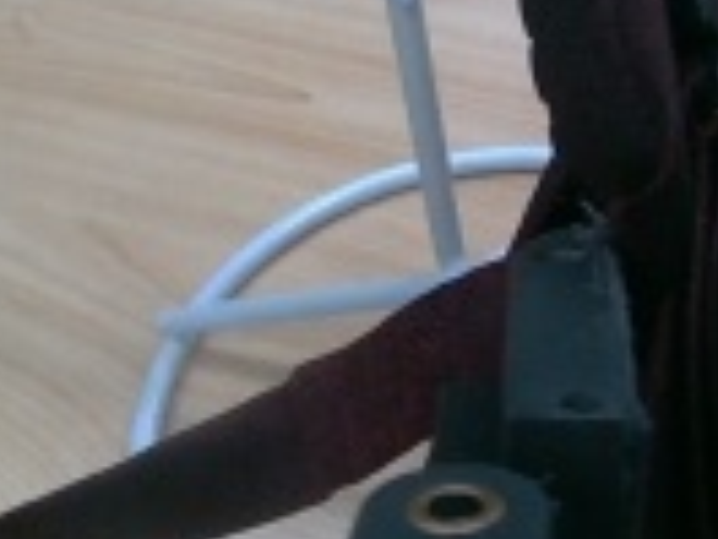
- the bunched fabric @ 660,24 z distance from camera: 3.9 inches
- pixel 698,220 z distance from camera: 3.9 inches
- pixel 715,323 z distance from camera: 3.9 inches
- pixel 671,269 z distance from camera: 3.9 inches
